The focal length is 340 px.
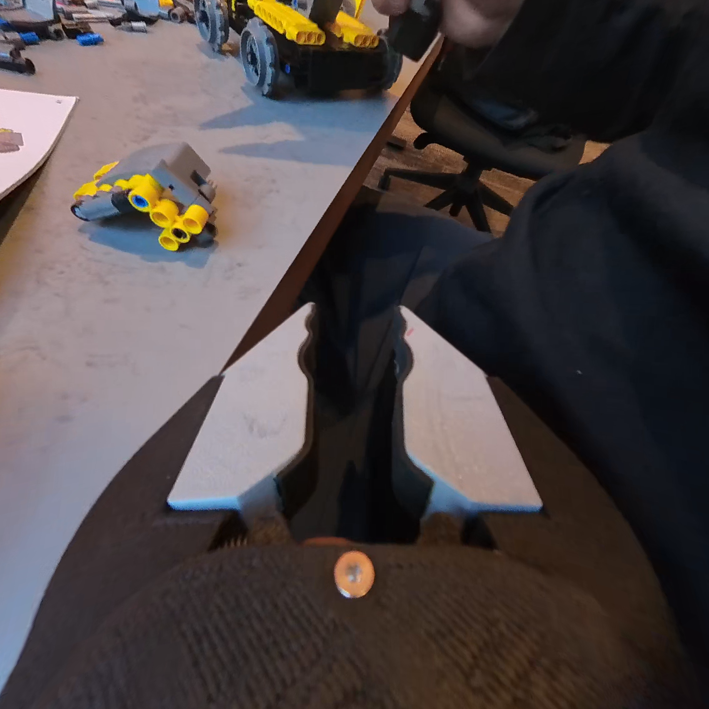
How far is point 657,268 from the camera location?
114mm

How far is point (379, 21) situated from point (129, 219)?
489 millimetres

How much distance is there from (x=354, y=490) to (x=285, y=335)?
64 millimetres

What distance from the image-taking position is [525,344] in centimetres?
12.8

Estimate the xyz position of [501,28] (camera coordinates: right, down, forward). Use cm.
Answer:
(10.0, -22.4, 22.0)

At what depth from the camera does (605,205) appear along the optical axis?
0.466ft

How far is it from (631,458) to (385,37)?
338mm

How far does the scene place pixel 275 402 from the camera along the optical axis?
86mm

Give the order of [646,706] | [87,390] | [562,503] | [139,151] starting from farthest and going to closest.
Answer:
[139,151] → [87,390] → [562,503] → [646,706]

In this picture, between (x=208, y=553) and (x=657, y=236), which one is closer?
(x=208, y=553)

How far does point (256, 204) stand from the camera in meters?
0.168

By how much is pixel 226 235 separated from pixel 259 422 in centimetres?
10.6

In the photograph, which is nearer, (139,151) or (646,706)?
(646,706)

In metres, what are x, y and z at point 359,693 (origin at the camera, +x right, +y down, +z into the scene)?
(0.001, 0.040, 0.041)

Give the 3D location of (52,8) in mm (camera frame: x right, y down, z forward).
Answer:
(-204, -233, 218)

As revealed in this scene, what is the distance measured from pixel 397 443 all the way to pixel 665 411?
8.2 cm

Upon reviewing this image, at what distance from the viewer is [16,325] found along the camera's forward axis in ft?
0.361

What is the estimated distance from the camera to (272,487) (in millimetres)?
68

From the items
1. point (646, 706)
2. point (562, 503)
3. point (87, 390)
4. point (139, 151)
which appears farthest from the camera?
point (139, 151)

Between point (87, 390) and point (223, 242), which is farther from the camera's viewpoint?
point (223, 242)

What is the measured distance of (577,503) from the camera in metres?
0.064

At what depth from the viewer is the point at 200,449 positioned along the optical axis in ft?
0.244

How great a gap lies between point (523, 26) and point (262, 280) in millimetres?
248
